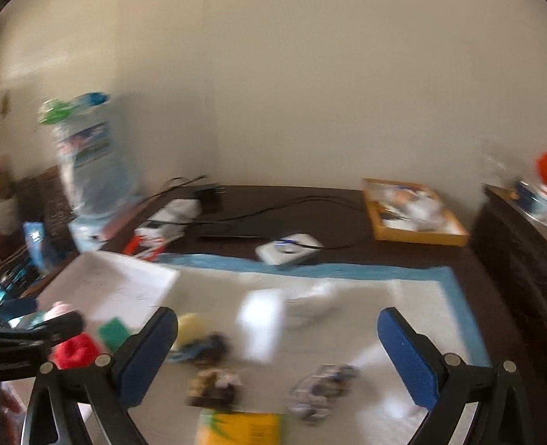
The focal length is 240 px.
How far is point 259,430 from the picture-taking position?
0.144m

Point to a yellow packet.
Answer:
[241,435]

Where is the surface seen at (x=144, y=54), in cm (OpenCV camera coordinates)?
(-44.4, -58.8, 58.6)

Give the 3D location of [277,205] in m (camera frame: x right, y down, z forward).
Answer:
(0.011, -0.040, 0.587)

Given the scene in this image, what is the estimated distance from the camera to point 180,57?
1.924ft

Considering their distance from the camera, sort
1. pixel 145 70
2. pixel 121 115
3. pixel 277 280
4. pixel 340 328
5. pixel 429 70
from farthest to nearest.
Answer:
pixel 121 115 > pixel 145 70 > pixel 429 70 > pixel 277 280 > pixel 340 328

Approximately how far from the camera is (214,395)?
0.573ft

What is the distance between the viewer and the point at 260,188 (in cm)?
69.2

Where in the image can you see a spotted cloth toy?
(321, 390)

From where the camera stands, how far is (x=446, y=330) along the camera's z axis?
236 mm

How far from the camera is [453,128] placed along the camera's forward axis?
526mm

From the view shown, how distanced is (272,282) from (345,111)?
50.9cm

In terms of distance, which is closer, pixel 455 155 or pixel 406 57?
pixel 406 57

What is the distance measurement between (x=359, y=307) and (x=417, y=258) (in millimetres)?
174

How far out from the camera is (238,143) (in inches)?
27.50

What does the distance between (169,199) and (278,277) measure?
463 mm

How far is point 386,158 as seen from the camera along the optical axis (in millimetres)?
629

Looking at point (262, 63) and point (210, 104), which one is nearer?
point (262, 63)

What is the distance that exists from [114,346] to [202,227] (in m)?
0.321
